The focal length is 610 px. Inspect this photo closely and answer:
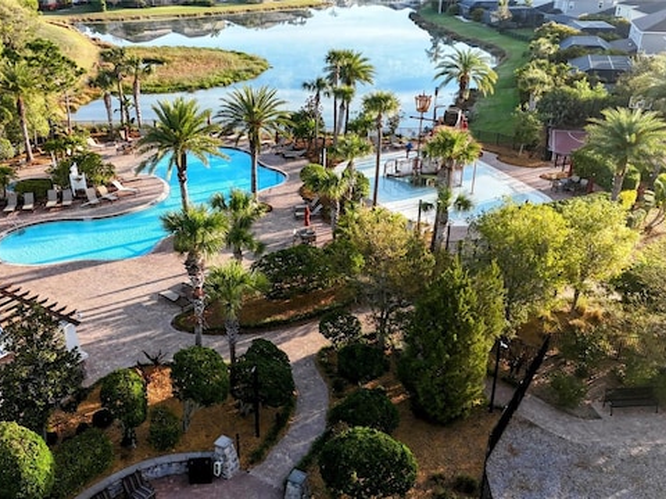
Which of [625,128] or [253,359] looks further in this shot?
[625,128]

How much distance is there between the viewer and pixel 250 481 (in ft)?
70.6

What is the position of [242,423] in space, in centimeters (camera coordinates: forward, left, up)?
(2409, 360, -689)

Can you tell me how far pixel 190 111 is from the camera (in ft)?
114

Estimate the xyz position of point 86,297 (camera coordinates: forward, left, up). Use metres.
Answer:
(32.39, 13.32, -2.59)

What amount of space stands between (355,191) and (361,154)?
295 cm

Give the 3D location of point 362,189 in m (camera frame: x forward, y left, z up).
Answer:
(42.62, -2.03, 4.17)

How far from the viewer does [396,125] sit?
180 ft

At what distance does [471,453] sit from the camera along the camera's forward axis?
23.3 metres

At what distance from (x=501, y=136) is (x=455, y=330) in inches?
1581

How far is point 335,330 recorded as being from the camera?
27.1 metres

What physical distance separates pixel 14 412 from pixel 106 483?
3.93 meters

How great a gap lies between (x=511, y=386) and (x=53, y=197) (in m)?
33.5

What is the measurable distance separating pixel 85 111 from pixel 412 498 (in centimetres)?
6297

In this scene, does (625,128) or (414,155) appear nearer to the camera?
(625,128)

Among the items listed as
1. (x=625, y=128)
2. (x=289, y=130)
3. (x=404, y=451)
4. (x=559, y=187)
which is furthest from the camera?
(x=289, y=130)

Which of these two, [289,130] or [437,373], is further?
[289,130]

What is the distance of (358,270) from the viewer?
2743 centimetres

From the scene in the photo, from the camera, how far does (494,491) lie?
21.7 meters

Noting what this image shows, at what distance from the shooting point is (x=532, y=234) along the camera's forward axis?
26.9m

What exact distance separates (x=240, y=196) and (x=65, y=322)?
10.1 meters

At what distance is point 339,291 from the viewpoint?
33732 mm

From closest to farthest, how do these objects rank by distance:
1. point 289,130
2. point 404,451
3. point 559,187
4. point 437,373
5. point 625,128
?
1. point 404,451
2. point 437,373
3. point 625,128
4. point 559,187
5. point 289,130
